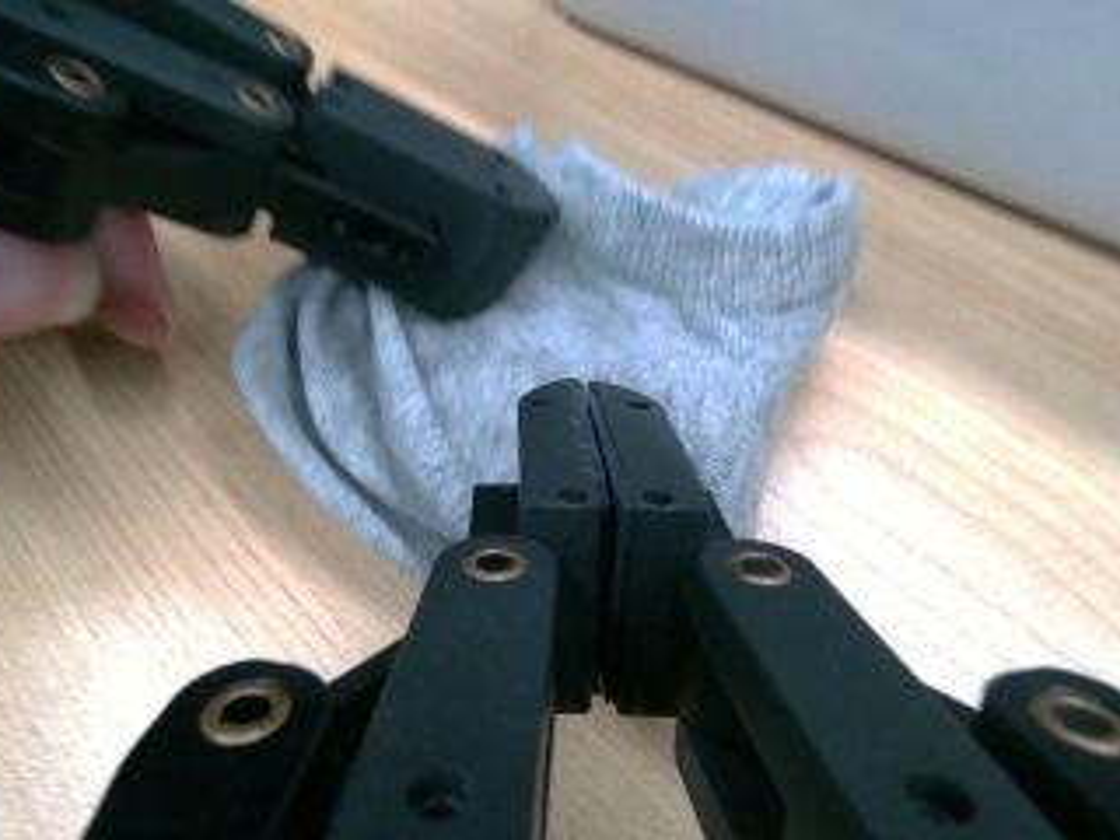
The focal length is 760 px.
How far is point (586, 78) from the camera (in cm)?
19.1
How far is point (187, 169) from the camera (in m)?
0.092
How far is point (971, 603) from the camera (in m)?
0.112
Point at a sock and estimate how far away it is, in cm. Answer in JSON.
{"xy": [656, 278], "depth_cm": 10.5}
